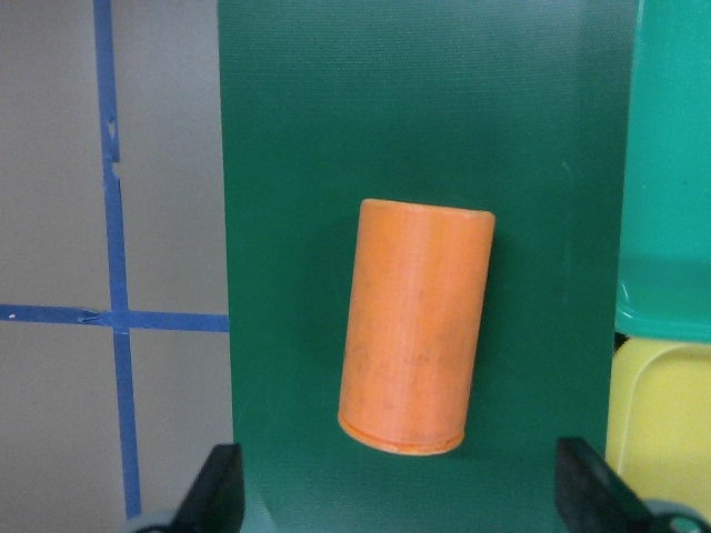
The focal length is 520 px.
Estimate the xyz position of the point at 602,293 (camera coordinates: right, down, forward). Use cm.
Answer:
(9.0, 1.0, 19.1)

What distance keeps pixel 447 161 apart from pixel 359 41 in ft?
0.178

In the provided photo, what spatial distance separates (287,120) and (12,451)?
279 millimetres

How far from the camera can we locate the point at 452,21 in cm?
18.4

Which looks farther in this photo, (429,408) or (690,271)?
(690,271)

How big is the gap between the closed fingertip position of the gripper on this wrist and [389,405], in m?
0.016

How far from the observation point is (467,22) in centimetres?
18.4

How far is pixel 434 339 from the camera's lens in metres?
0.168

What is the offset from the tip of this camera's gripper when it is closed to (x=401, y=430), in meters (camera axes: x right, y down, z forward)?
(0.003, -0.003, 0.012)

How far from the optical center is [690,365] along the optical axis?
0.256 meters

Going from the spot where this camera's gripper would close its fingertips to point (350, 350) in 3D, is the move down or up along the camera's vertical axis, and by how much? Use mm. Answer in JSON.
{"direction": "up", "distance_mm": 28}

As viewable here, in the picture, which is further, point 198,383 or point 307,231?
point 198,383

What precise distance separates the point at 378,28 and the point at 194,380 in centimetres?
21.0

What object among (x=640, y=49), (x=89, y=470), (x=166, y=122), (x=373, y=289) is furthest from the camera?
(x=89, y=470)

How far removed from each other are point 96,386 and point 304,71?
22.5cm

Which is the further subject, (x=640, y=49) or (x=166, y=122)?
(x=166, y=122)

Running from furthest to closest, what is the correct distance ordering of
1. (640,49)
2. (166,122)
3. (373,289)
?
1. (166,122)
2. (640,49)
3. (373,289)

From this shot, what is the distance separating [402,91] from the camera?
18.9 centimetres

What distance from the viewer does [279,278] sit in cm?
20.3

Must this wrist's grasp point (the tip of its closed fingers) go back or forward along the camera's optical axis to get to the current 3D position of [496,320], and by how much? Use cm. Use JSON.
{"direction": "forward", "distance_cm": 3.7}

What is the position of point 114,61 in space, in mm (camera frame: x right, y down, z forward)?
(-128, -109, 273)

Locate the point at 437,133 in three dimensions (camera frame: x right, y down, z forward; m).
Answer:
(0.029, -0.049, 0.190)

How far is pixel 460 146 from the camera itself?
190 mm

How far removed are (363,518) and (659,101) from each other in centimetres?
22.8

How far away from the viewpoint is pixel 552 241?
19.0 cm

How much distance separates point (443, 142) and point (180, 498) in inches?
10.07

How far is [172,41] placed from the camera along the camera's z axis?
267 millimetres
